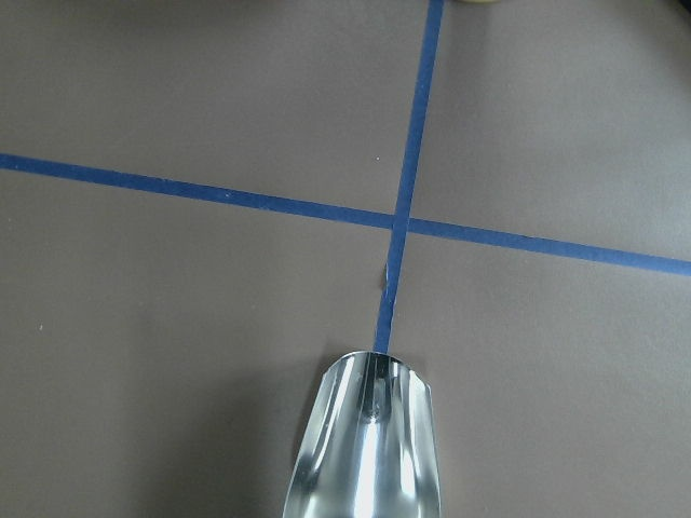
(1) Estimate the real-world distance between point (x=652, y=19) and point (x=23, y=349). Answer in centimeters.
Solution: roughly 48.6 centimeters
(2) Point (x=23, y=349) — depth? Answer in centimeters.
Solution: Point (x=23, y=349) sits about 33.0 centimeters away.
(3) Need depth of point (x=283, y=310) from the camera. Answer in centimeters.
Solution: Point (x=283, y=310) sits about 33.8 centimeters away.
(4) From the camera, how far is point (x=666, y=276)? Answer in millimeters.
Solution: Point (x=666, y=276) sits about 350 millimeters away.
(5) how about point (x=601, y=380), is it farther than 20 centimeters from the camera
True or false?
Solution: True
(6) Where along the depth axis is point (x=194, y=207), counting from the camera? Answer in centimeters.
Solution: Looks like 33.5 centimeters.
